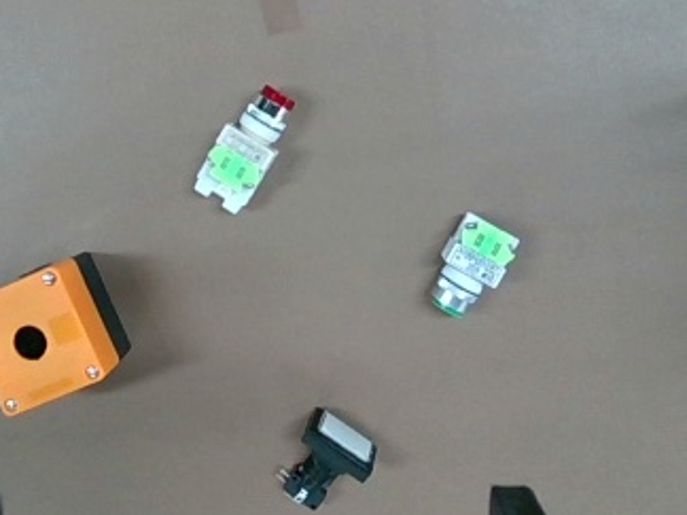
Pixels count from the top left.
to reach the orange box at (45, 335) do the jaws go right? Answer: no
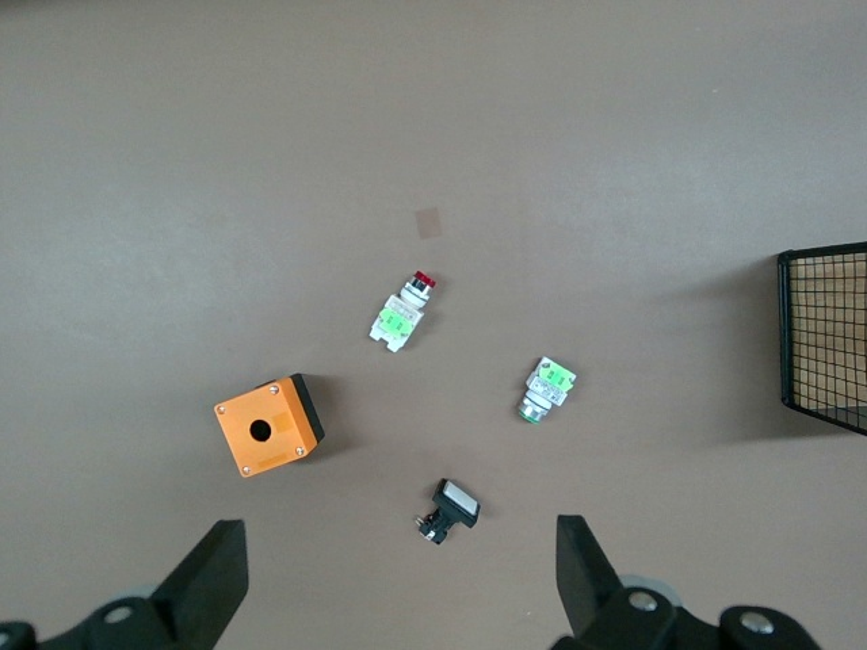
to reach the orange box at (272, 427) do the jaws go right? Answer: no
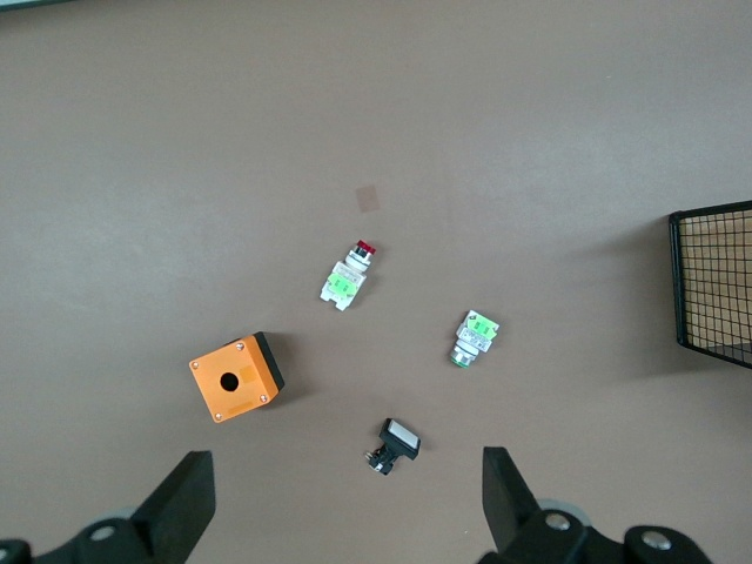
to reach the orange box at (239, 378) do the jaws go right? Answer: no
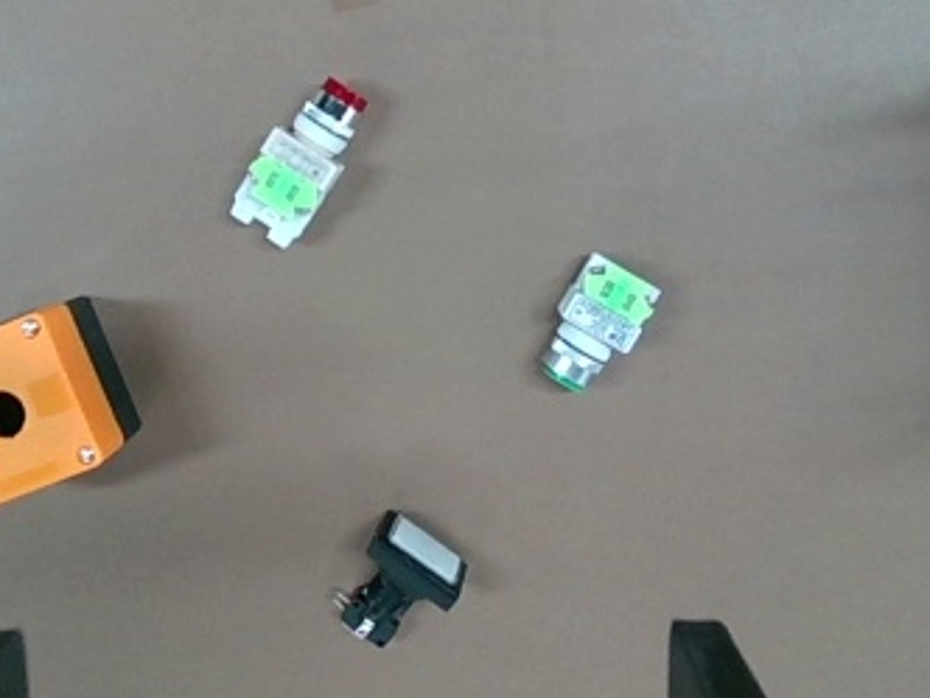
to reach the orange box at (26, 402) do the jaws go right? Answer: no
